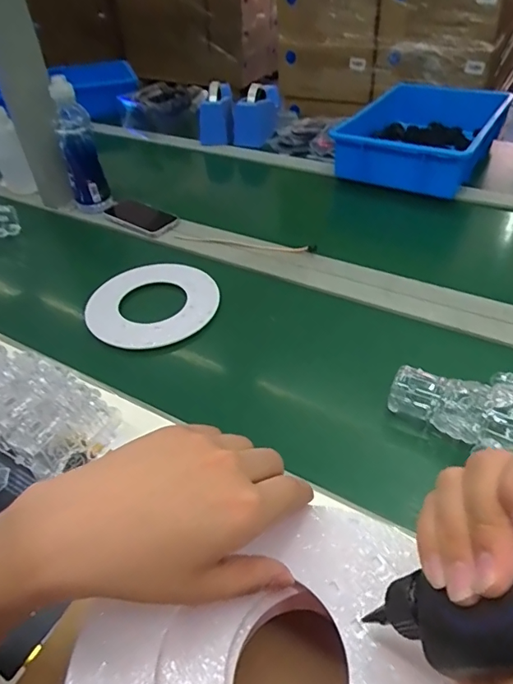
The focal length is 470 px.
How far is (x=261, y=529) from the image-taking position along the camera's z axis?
0.24 m

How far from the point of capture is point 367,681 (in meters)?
0.24

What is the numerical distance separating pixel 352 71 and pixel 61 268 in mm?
1499

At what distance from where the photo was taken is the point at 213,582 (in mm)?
247

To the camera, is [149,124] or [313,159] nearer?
[313,159]

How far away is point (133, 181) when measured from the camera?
130.8cm

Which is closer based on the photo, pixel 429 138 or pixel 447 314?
pixel 447 314

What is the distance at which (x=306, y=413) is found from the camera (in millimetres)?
801

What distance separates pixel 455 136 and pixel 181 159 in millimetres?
701

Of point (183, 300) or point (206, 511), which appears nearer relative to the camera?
point (206, 511)

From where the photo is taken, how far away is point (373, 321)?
0.71m

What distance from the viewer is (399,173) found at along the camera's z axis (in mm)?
911

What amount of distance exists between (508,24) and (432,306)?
5.432 ft

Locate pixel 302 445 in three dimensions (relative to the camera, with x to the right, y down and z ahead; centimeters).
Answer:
(8.1, 17.9, 81.1)

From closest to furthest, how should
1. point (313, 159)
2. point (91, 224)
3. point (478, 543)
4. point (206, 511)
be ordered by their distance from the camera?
1. point (478, 543)
2. point (206, 511)
3. point (91, 224)
4. point (313, 159)

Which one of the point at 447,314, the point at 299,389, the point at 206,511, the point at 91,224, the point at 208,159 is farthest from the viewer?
the point at 208,159

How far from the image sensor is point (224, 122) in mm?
1128

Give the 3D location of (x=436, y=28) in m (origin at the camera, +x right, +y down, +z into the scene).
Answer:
(0.644, -1.125, 1.674)

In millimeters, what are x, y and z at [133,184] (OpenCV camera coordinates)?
(-348, -446, 1323)

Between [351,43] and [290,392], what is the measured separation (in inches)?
64.59

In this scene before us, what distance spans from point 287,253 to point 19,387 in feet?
1.53

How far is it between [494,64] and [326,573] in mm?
1969

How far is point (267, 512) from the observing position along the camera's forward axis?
0.806ft
